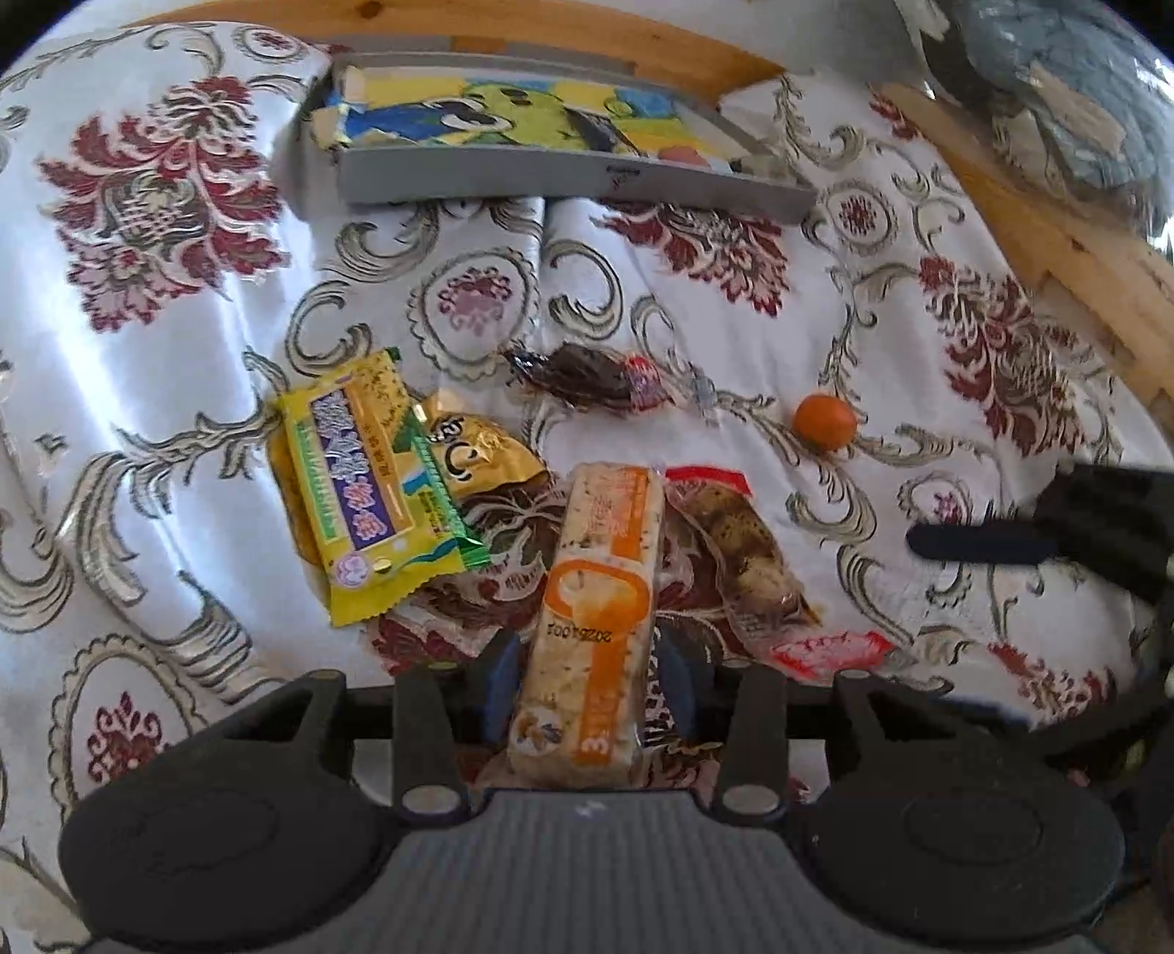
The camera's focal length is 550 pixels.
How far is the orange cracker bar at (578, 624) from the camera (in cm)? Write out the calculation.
Real size ≈ 3.0 cm
Endpoints: (538, 620), (652, 632)
Size in the image = √((652 - 538)² + (632 - 620)²) = 115 px
Depth = focal length × real size / size in the image = 550 × 3.0 / 115 = 14.3 cm
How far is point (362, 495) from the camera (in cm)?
17.9
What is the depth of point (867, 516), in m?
0.257
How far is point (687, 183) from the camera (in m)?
0.313
